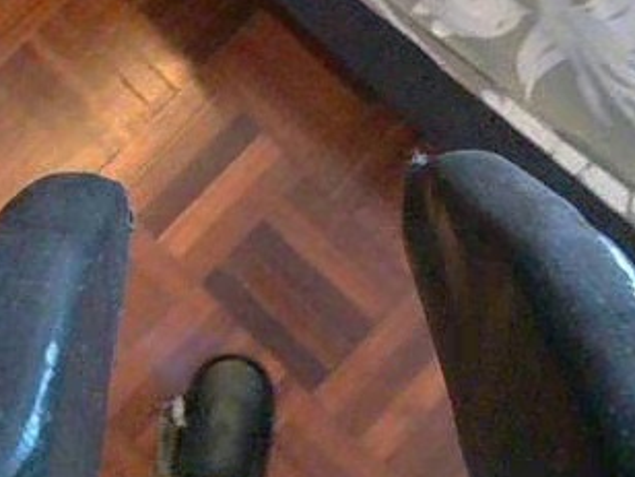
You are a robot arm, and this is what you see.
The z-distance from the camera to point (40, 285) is 67 mm.
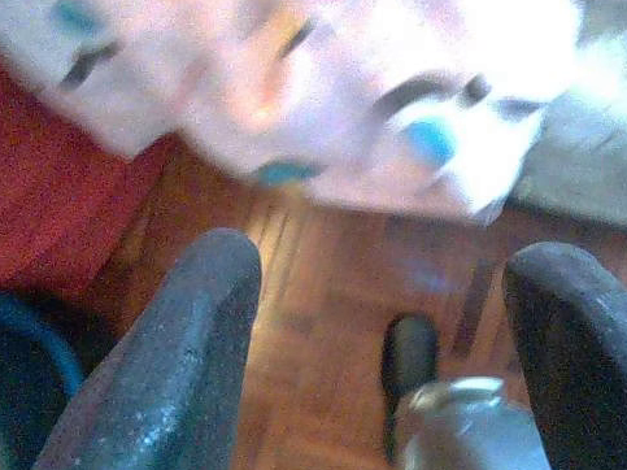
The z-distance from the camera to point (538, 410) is 88 mm.
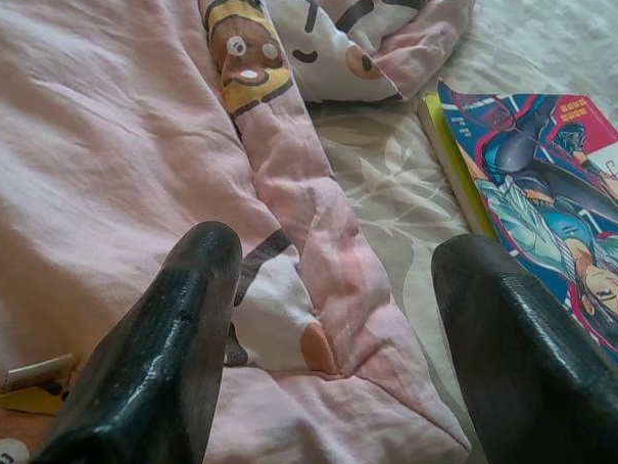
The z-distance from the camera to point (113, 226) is 166 mm.
